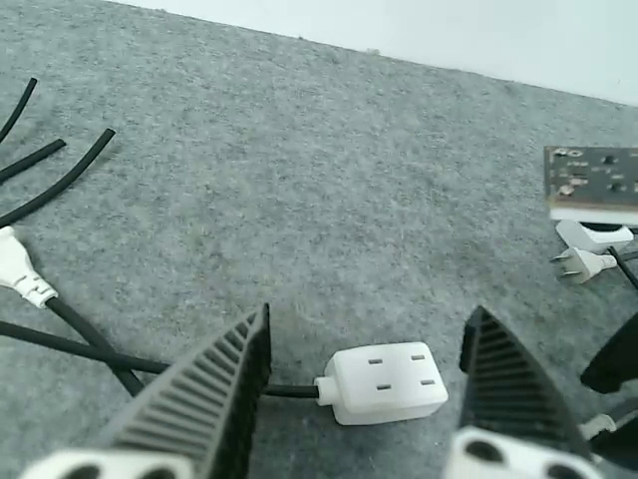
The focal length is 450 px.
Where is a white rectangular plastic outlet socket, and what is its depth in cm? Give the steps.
Pixel: (384, 381)
Edge pixels: (319, 391), (440, 375)
Span in the image = √((440 − 319)² + (391 − 375)²) = 122 px
Actual span ≈ 5.4 cm
Distance = focal length × actual span ÷ span in the image = 450 × 5.4 ÷ 122 = 19.9 cm
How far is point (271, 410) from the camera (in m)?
0.190
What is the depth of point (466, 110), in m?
0.419
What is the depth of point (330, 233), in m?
0.269
